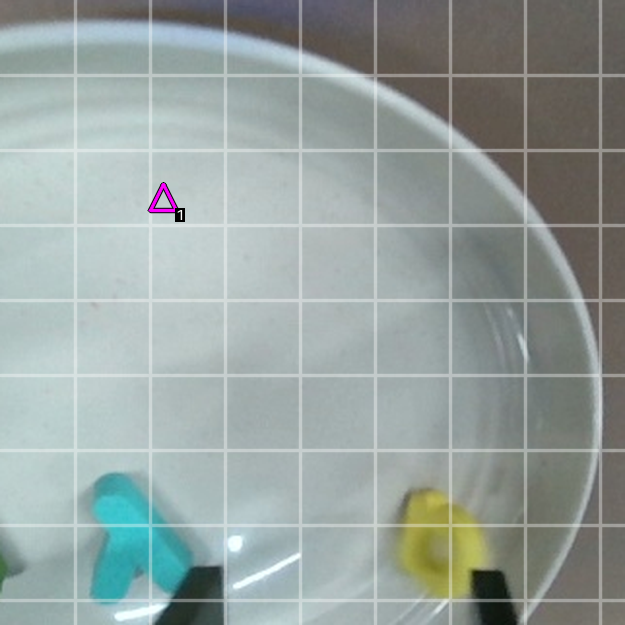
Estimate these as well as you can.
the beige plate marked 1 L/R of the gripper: left
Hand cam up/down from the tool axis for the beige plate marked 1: up
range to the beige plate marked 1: 14.7 cm
